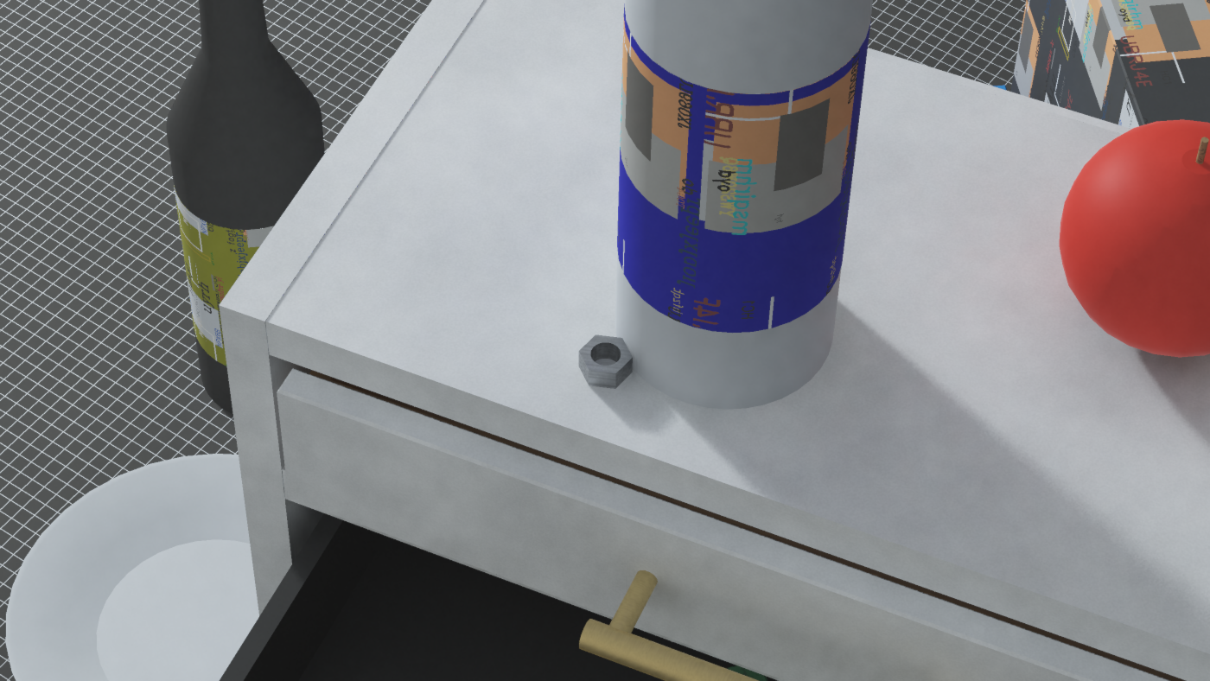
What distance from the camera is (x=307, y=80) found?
1697mm

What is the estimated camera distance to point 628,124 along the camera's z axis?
911mm

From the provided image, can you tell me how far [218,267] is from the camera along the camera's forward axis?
1.44 m

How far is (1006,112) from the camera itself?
3.523ft

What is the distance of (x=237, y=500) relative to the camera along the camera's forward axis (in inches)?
58.31

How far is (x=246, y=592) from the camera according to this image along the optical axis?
57.24 inches

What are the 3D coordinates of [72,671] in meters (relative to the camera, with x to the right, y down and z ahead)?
(-0.261, 0.162, 1.415)

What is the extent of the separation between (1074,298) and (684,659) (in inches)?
7.48

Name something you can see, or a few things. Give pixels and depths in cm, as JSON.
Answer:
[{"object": "nut", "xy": [605, 351], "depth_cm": 99.0}]

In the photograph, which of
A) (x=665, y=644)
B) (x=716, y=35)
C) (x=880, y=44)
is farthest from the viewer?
(x=880, y=44)

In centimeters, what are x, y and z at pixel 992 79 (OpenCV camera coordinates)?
(22.9, -15.4, 170.7)

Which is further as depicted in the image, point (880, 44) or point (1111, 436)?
point (880, 44)

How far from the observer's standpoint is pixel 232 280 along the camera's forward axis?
144.6cm

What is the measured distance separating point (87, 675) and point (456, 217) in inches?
18.84

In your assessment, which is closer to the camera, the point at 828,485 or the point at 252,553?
the point at 828,485

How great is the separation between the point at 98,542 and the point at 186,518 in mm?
46

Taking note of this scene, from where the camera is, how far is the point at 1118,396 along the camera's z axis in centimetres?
98.6

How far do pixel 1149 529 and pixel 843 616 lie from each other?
0.10 metres
